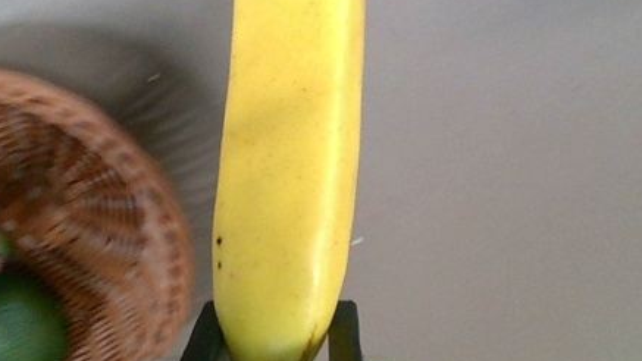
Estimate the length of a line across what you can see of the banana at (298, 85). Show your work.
True span ≈ 3.1 cm
Endpoints: (229, 85), (360, 86)
Span in pixels = sqrt((360 - 229)^2 + (86 - 85)^2) = 131 px
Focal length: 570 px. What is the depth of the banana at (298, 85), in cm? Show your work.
Distance = focal length * true span / span in pixels = 570 * 3.1 / 131 = 13.5 cm
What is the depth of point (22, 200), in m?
0.36
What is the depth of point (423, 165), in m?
0.40
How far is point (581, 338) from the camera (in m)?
0.46
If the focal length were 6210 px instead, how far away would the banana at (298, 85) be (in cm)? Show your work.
Distance = focal length * true span / span in pixels = 6210 * 3.1 / 131 = 147.0 cm
